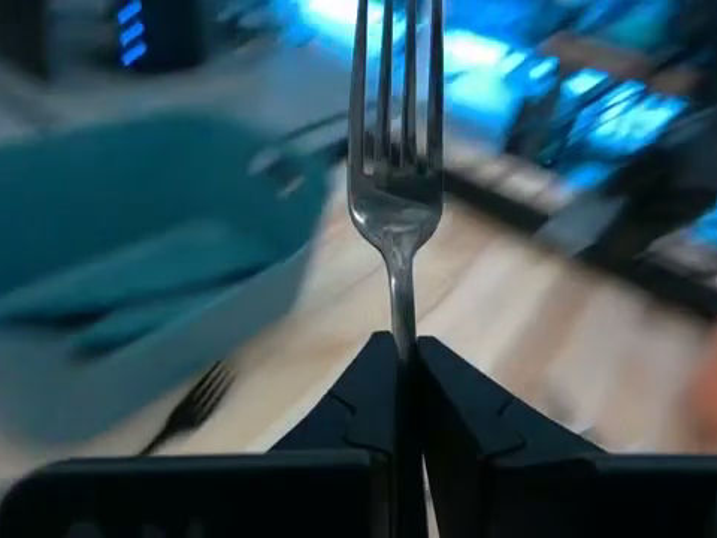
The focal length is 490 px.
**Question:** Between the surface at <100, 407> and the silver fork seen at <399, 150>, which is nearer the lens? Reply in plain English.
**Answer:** I'd say the silver fork seen at <399, 150>.

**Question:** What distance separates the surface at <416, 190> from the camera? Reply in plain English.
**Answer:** Looks like 10.9 cm.

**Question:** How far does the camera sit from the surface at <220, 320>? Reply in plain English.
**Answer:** Roughly 30.9 cm.

